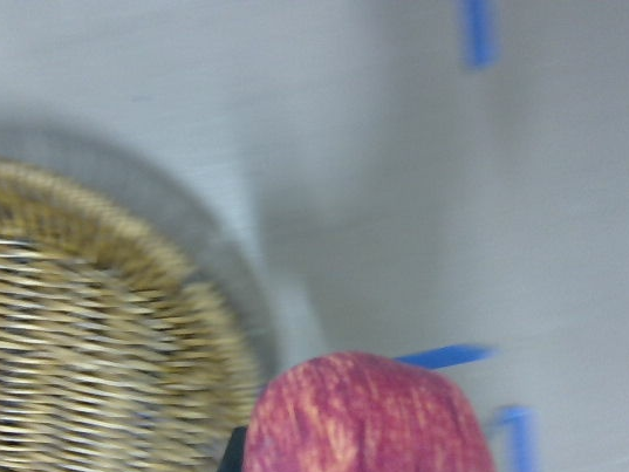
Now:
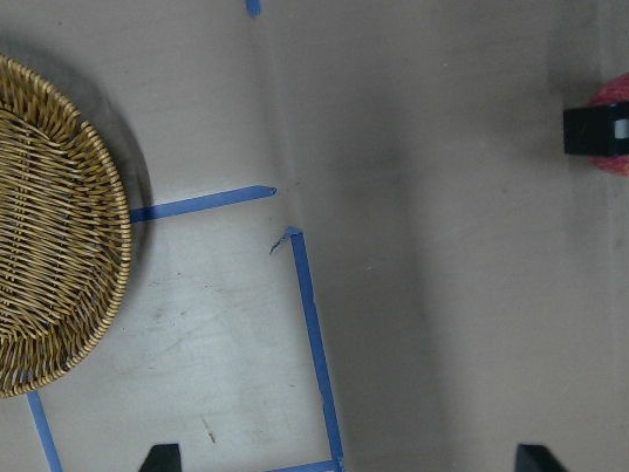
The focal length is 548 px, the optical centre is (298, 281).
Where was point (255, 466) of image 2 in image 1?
out of view
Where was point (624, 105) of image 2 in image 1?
moved
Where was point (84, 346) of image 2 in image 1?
out of view
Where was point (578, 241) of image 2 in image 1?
out of view
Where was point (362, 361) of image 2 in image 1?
out of view
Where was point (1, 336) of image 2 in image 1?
out of view
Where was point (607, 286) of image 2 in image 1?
out of view
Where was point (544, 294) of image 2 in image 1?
out of view
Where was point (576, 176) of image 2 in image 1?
out of view
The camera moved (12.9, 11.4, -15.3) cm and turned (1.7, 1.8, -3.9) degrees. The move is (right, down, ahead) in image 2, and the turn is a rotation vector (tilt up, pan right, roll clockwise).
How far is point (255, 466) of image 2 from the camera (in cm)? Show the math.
Same point in image 1: out of view, so can't triangulate
Depth ~ 46.4 cm
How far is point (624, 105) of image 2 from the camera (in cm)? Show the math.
Same point in image 1: it moved, so can't triangulate
Depth ~ 28.4 cm
